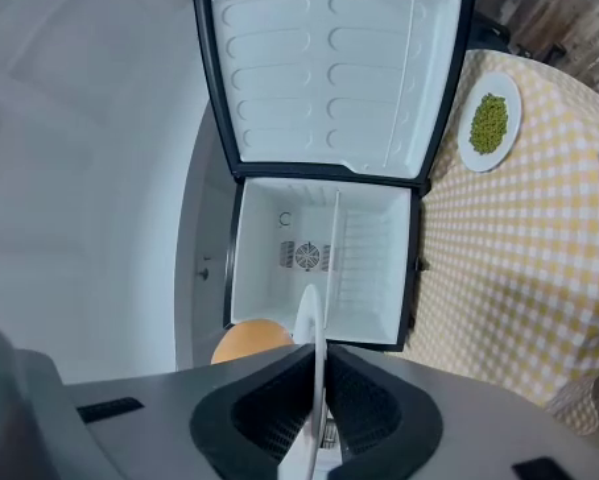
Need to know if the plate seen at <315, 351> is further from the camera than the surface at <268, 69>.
No
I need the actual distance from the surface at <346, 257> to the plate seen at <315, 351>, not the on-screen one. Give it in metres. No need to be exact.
Roughly 0.58 m.
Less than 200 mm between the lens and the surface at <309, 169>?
No
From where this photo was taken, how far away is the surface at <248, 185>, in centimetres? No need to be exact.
Maybe 52 cm.
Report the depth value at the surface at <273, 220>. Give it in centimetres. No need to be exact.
The depth is 69 cm.
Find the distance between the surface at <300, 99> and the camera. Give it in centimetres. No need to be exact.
Roughly 33 cm from the viewpoint.
